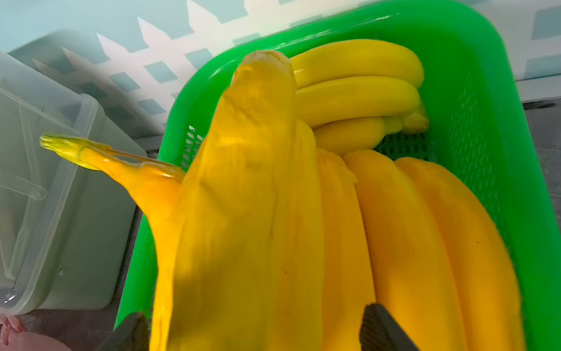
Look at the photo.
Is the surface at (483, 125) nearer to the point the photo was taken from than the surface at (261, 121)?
no
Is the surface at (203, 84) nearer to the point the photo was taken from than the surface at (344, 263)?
no
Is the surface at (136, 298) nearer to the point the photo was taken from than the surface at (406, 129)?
yes
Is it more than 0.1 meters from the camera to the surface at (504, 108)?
yes
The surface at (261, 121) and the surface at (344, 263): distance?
0.078 meters
